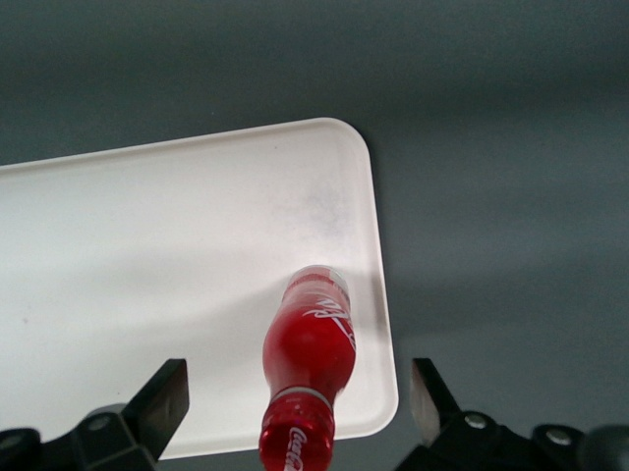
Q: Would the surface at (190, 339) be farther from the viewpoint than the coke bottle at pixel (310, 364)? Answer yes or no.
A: yes
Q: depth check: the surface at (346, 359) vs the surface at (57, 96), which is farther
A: the surface at (57, 96)
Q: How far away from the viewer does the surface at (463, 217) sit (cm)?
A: 30.4 cm
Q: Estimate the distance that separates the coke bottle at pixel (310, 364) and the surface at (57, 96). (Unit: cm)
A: 28.9 cm
